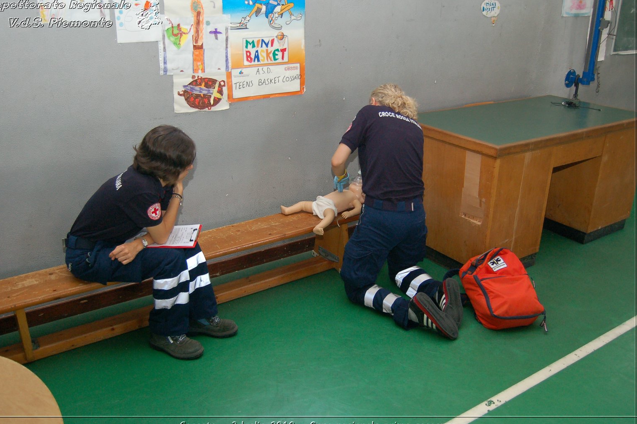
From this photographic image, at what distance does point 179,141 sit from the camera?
261cm

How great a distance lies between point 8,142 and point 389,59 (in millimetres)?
2619

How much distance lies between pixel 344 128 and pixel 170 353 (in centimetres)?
207

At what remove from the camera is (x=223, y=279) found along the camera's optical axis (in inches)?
145

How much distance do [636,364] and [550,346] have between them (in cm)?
43

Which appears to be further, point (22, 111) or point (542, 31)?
point (542, 31)

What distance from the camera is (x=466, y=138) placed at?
3481 mm

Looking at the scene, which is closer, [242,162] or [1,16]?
[1,16]

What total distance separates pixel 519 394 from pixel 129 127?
2.56 meters

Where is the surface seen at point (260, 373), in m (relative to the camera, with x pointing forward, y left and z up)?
(2.74, 0.30, -0.83)

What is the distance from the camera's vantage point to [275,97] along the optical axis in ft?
11.8

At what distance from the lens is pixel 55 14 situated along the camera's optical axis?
8.93ft

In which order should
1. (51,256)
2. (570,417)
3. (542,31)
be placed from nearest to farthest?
(570,417) < (51,256) < (542,31)

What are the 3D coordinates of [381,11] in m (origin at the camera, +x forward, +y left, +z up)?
(3.88, -0.46, 1.45)

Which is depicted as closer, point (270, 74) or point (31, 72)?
point (31, 72)

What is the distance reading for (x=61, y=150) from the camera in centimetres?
292

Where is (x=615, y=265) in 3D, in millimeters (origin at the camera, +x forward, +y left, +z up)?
(3943, -2195, -398)

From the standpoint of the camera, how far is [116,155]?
3.11 m

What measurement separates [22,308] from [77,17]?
1.51 meters

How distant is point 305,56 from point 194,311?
1.83 meters

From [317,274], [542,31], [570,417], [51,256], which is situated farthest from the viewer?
[542,31]

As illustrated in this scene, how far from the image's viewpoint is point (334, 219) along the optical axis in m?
3.61

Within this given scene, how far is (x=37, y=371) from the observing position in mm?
2736
